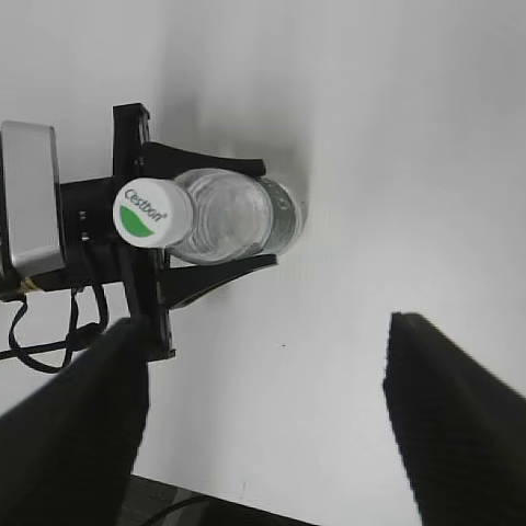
1. How far does the TCP still need to travel forward to reach the level of the cap at x=152, y=208? Report lengths in cm. Tell me briefly.
Something like 12.9 cm.
2. gripper has to go right for the cap at x=152, y=208?
Nope
